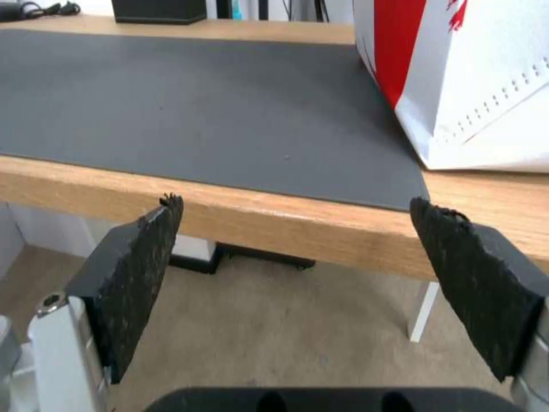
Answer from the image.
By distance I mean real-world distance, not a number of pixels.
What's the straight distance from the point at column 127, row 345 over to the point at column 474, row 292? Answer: ~4.3 inches
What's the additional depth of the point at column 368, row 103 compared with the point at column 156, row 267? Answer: ~8.0 inches
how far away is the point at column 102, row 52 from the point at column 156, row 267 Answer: ~19.9 inches
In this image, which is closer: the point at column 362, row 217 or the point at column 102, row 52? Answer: The point at column 362, row 217
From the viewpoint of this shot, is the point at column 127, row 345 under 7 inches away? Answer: Yep
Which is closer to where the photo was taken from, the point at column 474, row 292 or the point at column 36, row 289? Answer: The point at column 474, row 292
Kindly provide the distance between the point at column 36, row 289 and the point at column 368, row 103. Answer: ~58.7 inches
